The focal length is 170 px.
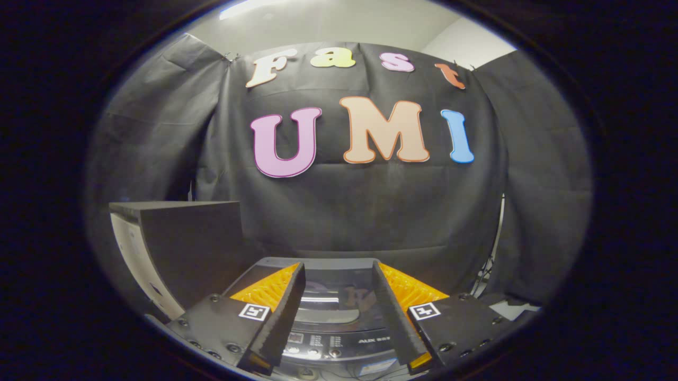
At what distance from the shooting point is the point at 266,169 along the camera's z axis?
60.7 cm

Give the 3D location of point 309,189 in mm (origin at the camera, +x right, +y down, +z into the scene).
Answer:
(-126, -35, 628)

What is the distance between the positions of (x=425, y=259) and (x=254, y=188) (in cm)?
81.1

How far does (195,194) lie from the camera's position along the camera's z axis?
0.541 meters

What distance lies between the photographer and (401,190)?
64.5 cm

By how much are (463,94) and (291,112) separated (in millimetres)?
951

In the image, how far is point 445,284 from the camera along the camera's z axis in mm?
722

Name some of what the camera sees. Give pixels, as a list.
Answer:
- light strip (249, 7)
- pale ceiling (345, 20)
- dark box (186, 238)

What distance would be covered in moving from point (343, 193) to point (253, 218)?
0.382 m

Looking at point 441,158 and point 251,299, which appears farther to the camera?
point 441,158

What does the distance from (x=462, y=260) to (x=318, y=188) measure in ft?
2.766

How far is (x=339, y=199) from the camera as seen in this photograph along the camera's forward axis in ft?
2.092

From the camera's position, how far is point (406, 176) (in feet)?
2.098

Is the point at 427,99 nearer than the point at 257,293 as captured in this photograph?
No

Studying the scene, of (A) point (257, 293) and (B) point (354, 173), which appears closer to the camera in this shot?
(A) point (257, 293)

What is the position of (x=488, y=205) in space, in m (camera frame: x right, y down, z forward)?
(0.778, 0.047, 0.693)

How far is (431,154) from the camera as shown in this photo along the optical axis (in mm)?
637

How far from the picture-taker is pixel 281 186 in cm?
62.4
